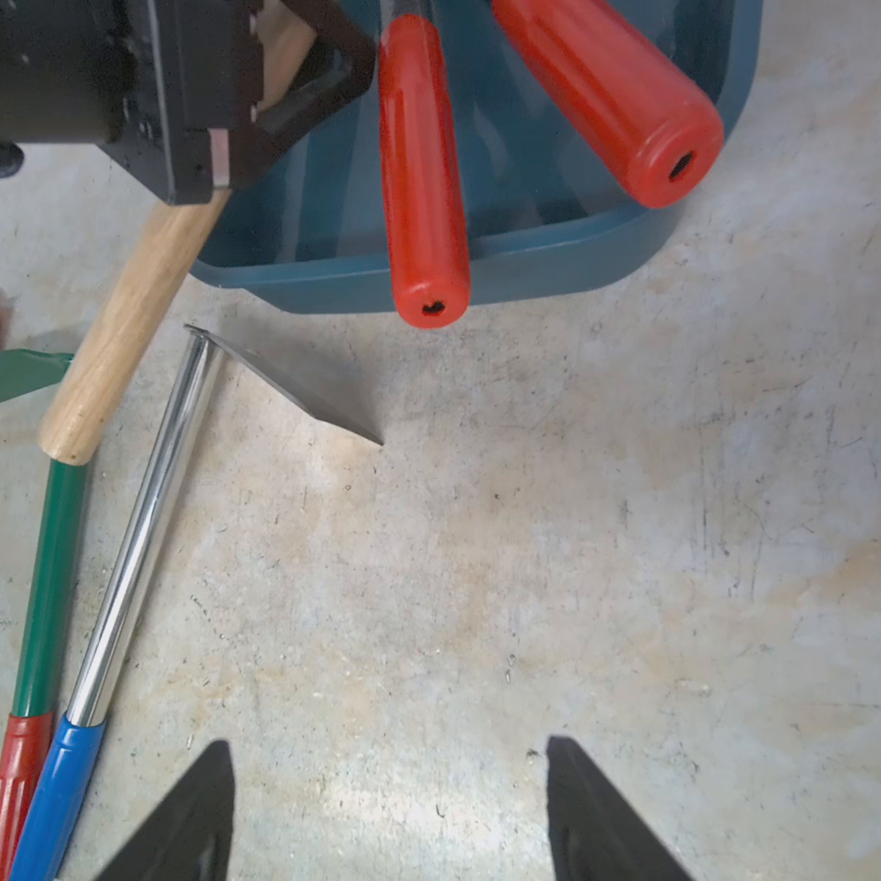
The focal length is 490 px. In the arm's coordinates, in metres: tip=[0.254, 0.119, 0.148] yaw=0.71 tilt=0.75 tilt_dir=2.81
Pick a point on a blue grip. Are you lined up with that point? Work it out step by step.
Blue grip: at (53, 812)
Spot straight below the gripper: (529, 640)
Offset right in the picture: about -0.284 m
Offset up in the picture: about -0.113 m
Picture right, in the arm's axes = (cos(yaw), sin(yaw)) = (cos(0.71), sin(0.71)) = (0.758, 0.652)
Picture up, in the arm's axes = (-sin(yaw), cos(yaw)) = (-0.652, 0.758)
Move = offset right * picture right + offset up * picture up = -0.284 * (0.758, 0.652) + (-0.113) * (-0.652, 0.758) = (-0.142, -0.271) m
New position = tip + move = (0.254, 0.119) + (-0.142, -0.271) = (0.112, -0.152) m
Length of the move = sqrt((-0.142)^2 + (-0.271)^2) = 0.306 m
Lined up (within 0.02 m)? 0.306 >= 0.02, so no
